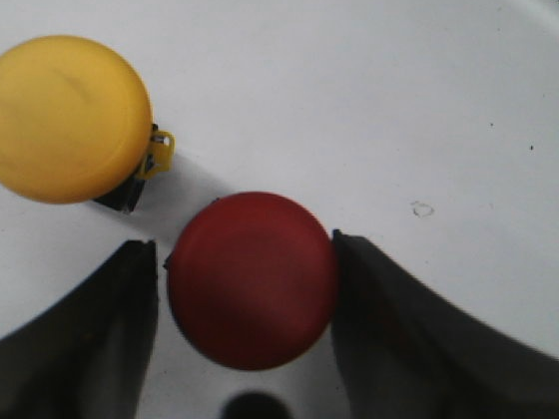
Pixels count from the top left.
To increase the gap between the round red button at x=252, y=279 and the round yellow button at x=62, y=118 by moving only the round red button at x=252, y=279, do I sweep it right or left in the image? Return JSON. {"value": "right"}
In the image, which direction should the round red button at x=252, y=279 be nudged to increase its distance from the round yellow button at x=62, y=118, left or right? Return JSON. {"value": "right"}
